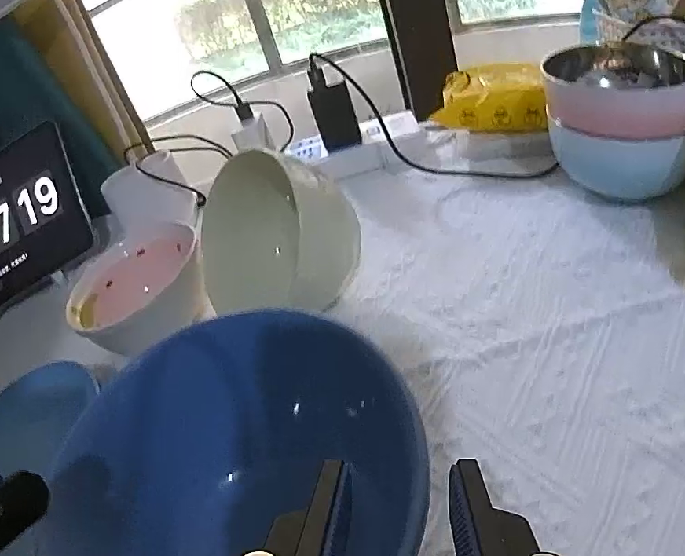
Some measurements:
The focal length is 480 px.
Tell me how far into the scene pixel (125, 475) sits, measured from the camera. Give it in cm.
About 19.8 centimetres.
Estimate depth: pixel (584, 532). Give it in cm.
About 16.5 centimetres.
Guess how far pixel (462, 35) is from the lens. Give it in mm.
About 1757 millimetres.
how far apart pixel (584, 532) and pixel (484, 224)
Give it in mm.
About 237 millimetres.
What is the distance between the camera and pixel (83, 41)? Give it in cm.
About 42.3 centimetres.
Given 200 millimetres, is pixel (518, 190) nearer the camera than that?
No.
